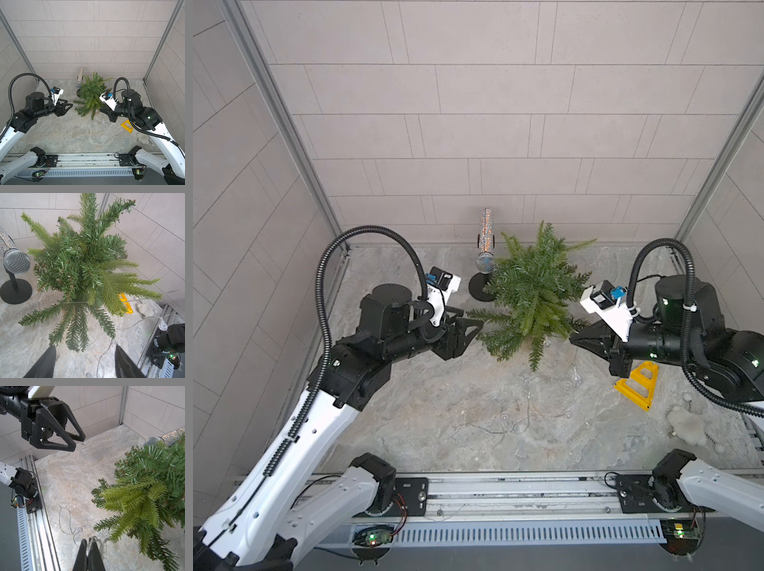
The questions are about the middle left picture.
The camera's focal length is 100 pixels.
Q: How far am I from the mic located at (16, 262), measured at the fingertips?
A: About 22.3 cm.
